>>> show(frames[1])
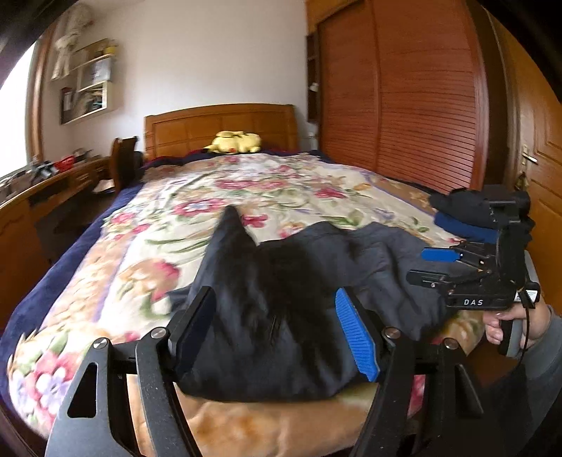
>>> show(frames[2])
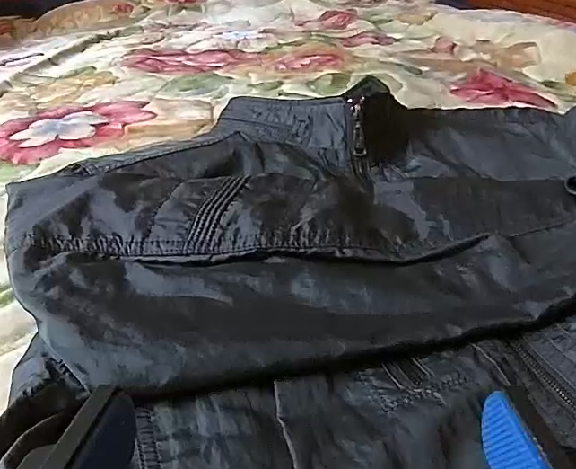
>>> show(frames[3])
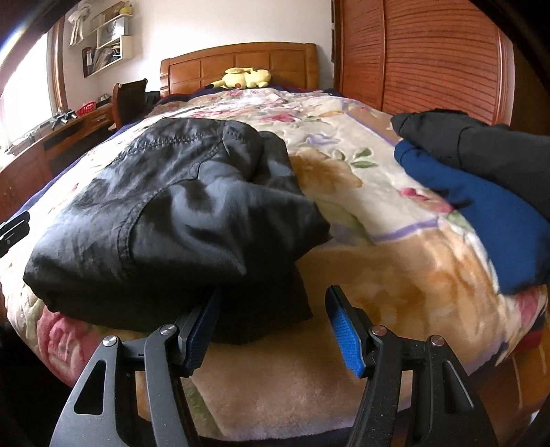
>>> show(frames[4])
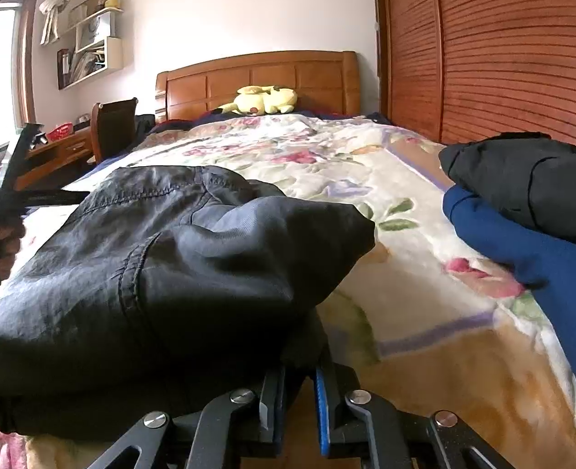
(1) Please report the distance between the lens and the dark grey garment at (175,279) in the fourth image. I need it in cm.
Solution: ~10.2 cm
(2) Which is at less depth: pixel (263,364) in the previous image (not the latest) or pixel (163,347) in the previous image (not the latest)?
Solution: pixel (163,347) in the previous image (not the latest)
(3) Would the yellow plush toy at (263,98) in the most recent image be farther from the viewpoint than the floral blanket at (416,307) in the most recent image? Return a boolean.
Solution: true
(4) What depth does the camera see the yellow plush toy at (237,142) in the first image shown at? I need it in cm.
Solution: ~158.2 cm
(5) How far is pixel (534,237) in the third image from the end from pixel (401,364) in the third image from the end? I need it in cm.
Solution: ~13.0 cm
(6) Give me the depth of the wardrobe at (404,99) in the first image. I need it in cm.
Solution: ~82.6 cm
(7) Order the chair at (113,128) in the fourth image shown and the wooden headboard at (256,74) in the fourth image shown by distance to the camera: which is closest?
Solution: the chair
